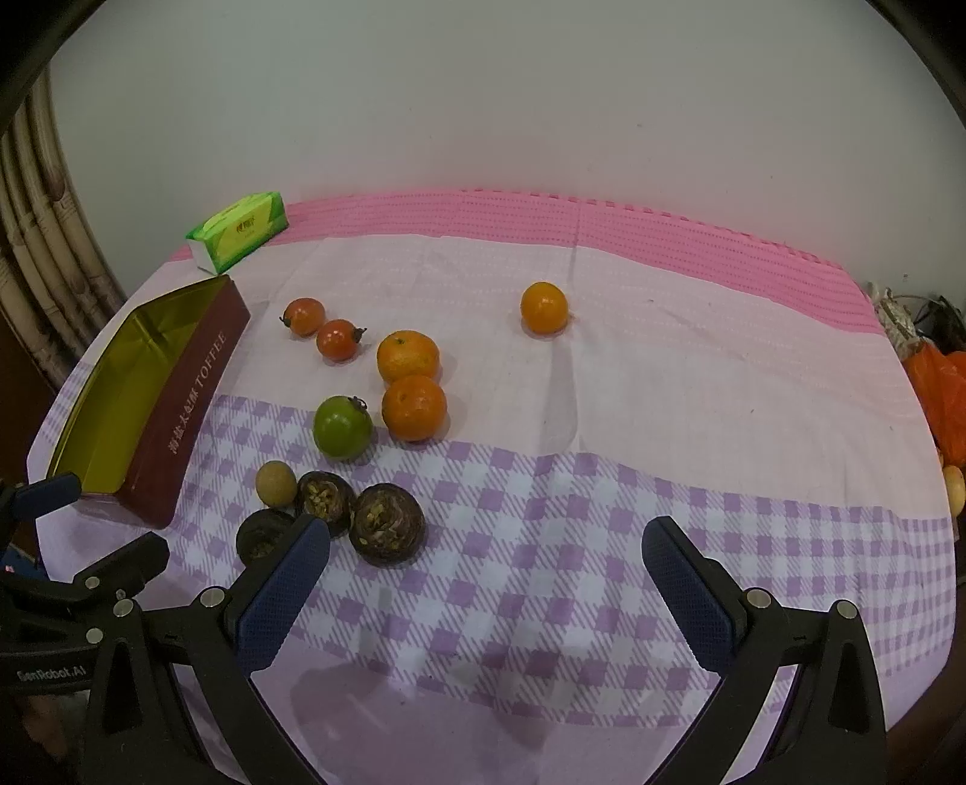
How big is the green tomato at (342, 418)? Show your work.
Actual size ≈ 3.6 cm
Edge pixels: (342, 396), (342, 460)
Size in pixels = 460 − 396 = 64 px
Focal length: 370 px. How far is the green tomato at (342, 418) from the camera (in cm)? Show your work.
Distance from the camera = focal length × actual size ÷ size in pixels = 370 × 3.6 ÷ 64 = 20.8 cm
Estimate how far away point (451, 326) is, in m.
0.282
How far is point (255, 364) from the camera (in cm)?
26.8
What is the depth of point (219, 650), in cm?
4.5
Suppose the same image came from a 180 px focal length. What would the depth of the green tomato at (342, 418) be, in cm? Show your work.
Distance from the camera = focal length × actual size ÷ size in pixels = 180 × 3.6 ÷ 64 = 10.1 cm
